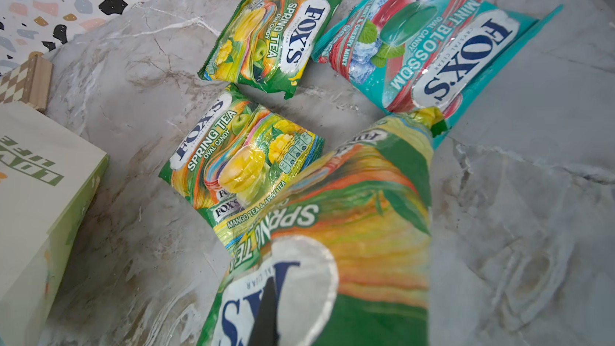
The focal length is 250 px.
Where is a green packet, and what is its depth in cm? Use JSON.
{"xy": [245, 150], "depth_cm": 24.5}
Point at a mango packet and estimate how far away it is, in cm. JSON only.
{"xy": [260, 53], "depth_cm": 28.0}
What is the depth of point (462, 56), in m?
0.196
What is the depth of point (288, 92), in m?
0.255
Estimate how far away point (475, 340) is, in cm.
16.3
